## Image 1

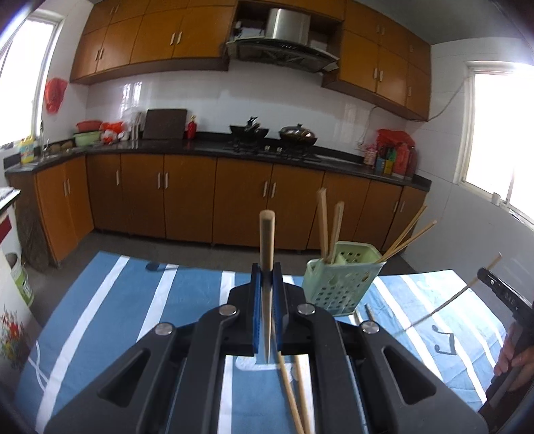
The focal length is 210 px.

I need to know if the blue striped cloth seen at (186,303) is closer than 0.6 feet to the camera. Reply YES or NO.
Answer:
NO
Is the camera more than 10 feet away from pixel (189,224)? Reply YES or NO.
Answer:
NO
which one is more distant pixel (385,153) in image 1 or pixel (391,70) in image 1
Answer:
pixel (385,153) in image 1
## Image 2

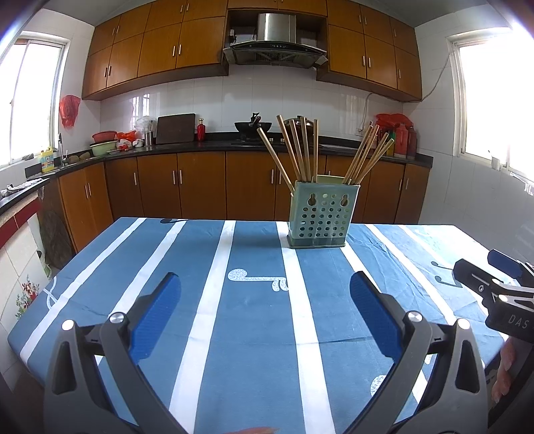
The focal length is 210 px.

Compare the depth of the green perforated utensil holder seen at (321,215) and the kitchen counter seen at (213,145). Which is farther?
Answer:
kitchen counter
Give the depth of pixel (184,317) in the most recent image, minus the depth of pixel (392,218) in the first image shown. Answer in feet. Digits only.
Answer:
-4.6
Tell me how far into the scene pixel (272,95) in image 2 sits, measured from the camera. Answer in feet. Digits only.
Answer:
5.7
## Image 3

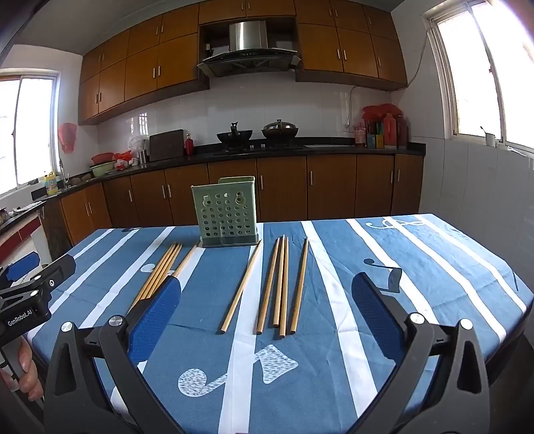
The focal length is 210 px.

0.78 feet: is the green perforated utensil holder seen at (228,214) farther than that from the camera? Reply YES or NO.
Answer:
YES
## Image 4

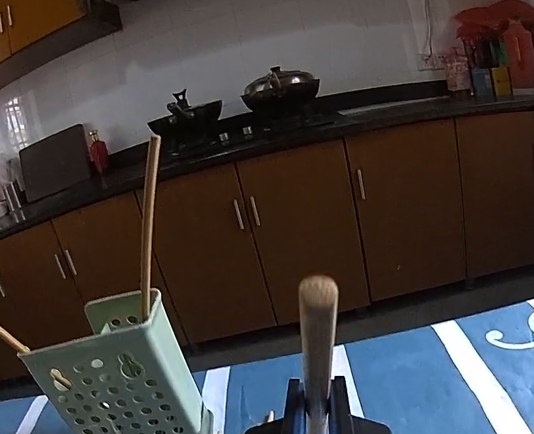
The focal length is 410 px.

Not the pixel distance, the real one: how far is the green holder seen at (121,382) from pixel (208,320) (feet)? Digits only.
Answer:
4.3
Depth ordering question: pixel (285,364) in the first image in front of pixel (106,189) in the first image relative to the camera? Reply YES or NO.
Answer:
YES
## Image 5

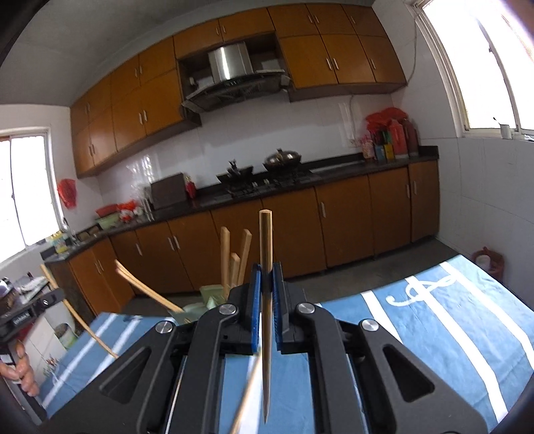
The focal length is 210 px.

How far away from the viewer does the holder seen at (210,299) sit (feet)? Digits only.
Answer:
1.2
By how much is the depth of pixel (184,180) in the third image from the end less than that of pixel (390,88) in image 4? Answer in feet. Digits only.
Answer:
1.0
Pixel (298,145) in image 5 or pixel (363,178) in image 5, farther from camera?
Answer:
pixel (298,145) in image 5
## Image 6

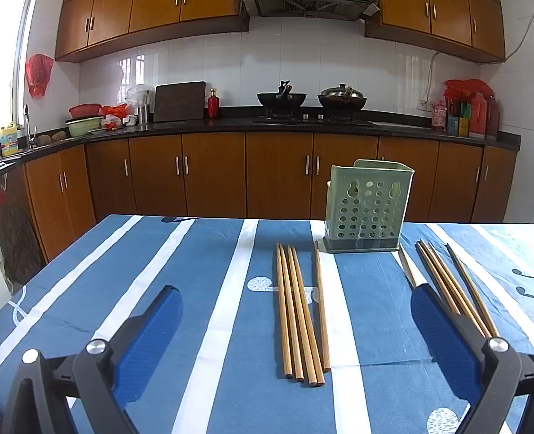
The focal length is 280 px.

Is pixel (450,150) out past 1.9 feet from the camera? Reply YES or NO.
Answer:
YES
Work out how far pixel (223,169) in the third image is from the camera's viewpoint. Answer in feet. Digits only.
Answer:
4.9
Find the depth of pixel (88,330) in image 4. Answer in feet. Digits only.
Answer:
5.1
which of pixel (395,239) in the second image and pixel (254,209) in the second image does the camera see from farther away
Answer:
pixel (254,209) in the second image
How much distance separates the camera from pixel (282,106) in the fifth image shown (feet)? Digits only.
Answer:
5.7
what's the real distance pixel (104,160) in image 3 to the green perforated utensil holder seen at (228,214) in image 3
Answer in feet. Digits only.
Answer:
7.4
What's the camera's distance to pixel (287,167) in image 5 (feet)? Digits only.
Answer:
5.1
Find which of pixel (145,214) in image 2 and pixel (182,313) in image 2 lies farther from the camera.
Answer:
pixel (145,214) in image 2
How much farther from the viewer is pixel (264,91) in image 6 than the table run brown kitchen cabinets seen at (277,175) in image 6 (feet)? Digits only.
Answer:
1.1
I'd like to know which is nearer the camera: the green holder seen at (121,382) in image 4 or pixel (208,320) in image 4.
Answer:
green holder seen at (121,382) in image 4
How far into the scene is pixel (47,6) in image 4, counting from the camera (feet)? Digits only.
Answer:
4.6
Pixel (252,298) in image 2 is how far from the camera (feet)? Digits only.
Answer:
0.9
